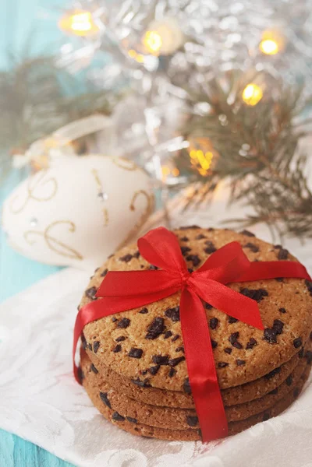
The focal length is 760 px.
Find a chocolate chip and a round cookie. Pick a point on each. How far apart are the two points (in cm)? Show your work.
Chocolate chip: pixel (254, 293), depth: about 26.7 cm
Round cookie: pixel (179, 413), depth: about 24.8 cm
Gap across the image: about 4.6 cm
Depth gap = 26.7 - 24.8 = 1.9 cm
Distance = sqrt(gap across the image^2 + depth gap^2) = sqrt(4.6^2 + 1.9^2) = 5.0 cm
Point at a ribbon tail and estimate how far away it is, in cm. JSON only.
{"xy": [202, 367], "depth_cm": 24.2}
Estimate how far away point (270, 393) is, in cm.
25.1
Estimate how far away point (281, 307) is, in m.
0.262
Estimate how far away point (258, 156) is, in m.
0.348
